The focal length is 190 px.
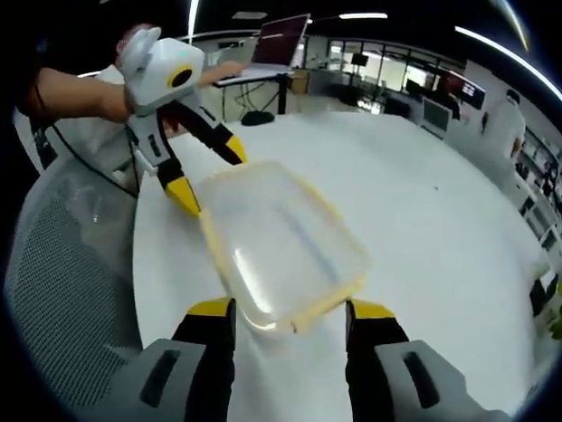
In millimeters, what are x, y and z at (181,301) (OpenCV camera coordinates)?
(-108, 96, 170)

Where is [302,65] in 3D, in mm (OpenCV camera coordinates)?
(544, -3931, 4065)

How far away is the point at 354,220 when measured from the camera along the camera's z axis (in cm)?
25.9

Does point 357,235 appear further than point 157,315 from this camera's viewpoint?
Yes

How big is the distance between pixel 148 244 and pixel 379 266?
0.305 m

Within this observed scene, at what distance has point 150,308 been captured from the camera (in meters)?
0.157

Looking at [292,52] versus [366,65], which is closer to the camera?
[292,52]

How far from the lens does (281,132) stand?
1.549 feet

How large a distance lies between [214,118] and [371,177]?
297 mm

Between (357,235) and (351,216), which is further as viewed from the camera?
(351,216)

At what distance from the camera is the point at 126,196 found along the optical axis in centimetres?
25.7

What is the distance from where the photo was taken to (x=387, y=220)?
261 millimetres

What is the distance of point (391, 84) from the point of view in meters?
3.312

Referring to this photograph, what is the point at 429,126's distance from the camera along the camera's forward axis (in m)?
1.510

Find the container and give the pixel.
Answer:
(280,241)

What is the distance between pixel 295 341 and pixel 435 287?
195mm

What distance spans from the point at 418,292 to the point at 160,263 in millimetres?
322

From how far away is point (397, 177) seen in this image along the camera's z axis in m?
0.350
